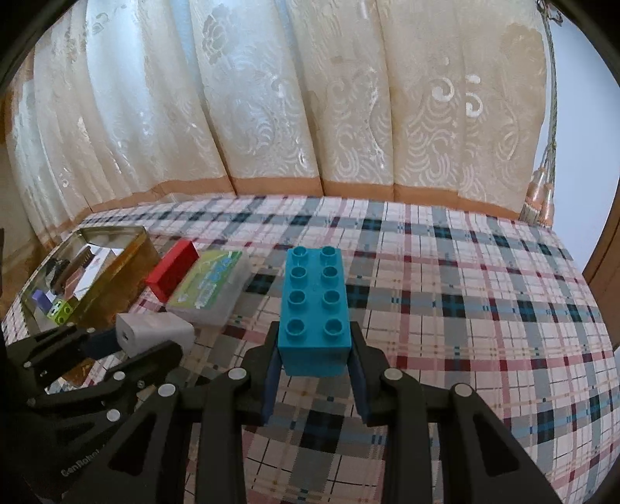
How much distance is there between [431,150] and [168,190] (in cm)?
47.0

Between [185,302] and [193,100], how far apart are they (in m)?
0.289

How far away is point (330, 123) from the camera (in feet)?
0.821

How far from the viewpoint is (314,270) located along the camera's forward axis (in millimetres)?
124

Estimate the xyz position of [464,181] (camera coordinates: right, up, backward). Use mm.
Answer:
(194, 109, -245)

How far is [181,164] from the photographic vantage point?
344mm

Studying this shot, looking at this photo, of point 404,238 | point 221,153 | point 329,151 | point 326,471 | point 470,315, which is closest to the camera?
point 326,471

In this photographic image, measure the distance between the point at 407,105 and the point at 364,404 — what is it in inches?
10.81

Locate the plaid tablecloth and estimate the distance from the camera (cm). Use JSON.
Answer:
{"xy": [465, 294], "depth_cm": 17.6}

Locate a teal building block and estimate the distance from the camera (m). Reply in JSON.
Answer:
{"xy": [316, 310], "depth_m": 0.107}

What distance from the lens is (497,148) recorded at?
0.637ft

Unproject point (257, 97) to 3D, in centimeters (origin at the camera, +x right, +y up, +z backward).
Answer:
(-6.8, 20.8, -23.4)

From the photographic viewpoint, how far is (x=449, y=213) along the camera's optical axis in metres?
0.270

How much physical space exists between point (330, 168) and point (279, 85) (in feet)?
0.424

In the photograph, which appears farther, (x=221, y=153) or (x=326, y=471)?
(x=221, y=153)

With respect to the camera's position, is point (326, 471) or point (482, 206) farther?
point (482, 206)

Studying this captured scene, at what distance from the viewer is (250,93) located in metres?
0.231

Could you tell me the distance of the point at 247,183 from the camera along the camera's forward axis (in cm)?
34.3

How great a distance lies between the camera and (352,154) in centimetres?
27.1
